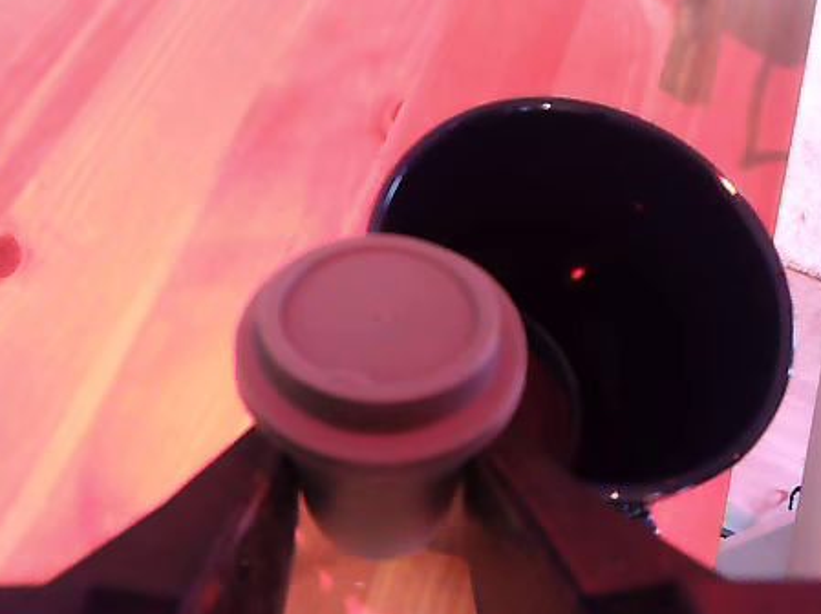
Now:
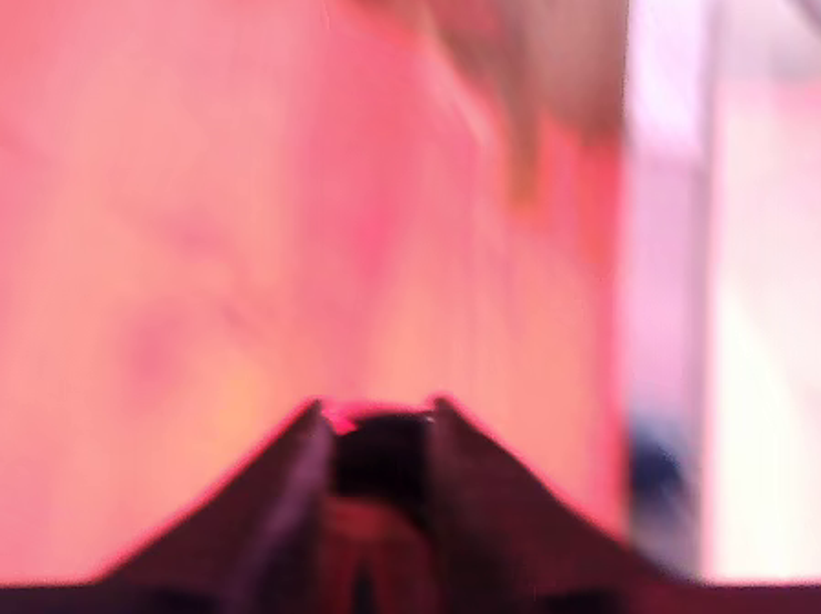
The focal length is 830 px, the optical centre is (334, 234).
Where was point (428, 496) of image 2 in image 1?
on the gripper
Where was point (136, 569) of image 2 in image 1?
on the gripper
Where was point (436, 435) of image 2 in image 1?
on the gripper
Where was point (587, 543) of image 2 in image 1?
on the gripper
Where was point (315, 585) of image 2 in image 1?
on the gripper
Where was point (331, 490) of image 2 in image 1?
on the gripper
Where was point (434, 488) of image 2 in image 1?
on the gripper
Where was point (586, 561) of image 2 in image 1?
on the gripper
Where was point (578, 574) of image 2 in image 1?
on the gripper
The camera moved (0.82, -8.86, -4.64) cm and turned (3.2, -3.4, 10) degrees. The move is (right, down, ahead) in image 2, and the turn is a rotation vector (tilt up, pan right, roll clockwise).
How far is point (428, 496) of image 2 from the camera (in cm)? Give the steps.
In image 1: it moves with the camera, so can't triangulate
Depth by eye ≈ 10.6 cm
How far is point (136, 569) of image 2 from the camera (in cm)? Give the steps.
In image 1: it moves with the camera, so can't triangulate
Depth by eye ≈ 8.3 cm
